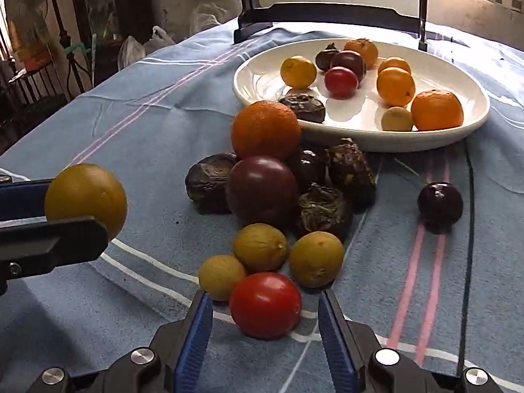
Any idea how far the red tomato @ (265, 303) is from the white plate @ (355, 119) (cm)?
About 19.7 cm

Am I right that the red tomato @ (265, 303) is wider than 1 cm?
Yep

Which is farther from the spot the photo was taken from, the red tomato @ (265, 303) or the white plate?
The white plate

